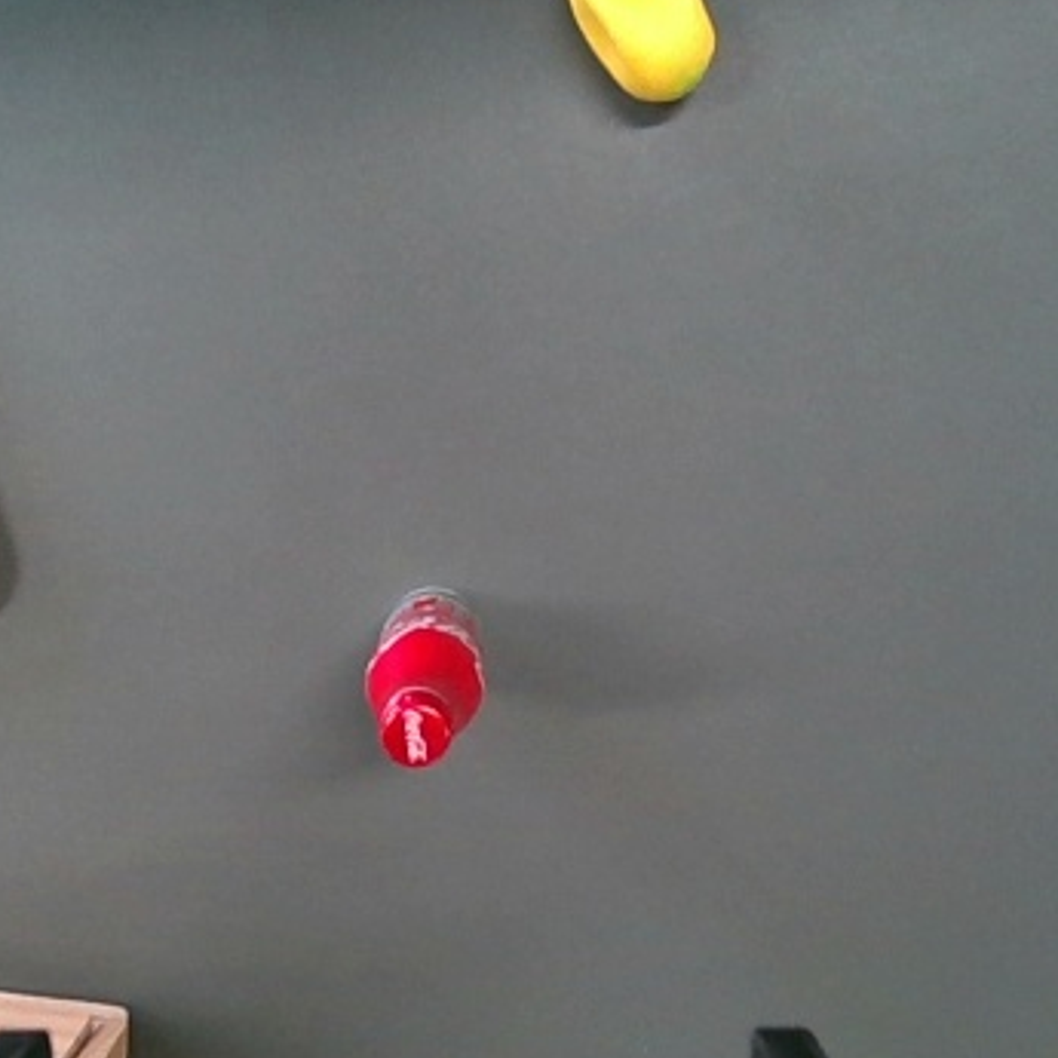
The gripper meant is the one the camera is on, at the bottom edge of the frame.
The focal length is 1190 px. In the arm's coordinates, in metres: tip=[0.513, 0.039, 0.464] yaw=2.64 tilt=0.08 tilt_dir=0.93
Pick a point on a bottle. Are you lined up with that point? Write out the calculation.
Bottle: pixel (427, 667)
Spot straight below the gripper: (457, 569)
Offset right in the image: about -0.010 m
Offset up in the image: about -0.023 m
Image right, in the arm's axes = (cos(yaw), sin(yaw)) = (cos(2.64), sin(2.64)) = (-0.877, 0.481)
Image up, in the arm's axes = (-sin(yaw), cos(yaw)) = (-0.481, -0.877)
Move = offset right * image right + offset up * image up = -0.010 * (-0.877, 0.481) + (-0.023) * (-0.481, -0.877) = (0.020, 0.015) m
Target = tip + move = (0.513, 0.039) + (0.020, 0.015) = (0.533, 0.054) m
Distance to move = sqrt(0.020^2 + 0.015^2) = 0.025 m
Lined up (within 0.02 m)? 0.025 >= 0.02, so no
